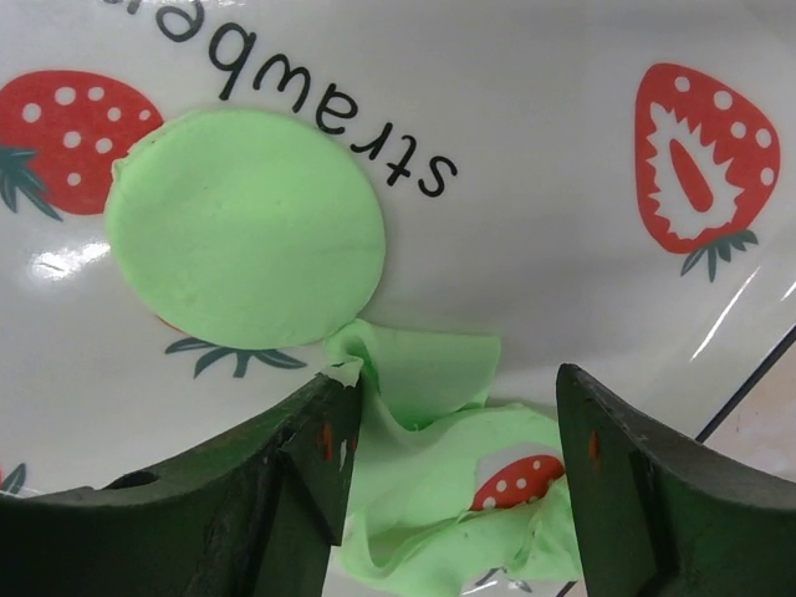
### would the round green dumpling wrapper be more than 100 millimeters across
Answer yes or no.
No

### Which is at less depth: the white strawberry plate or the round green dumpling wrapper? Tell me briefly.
The round green dumpling wrapper is nearer the lens.

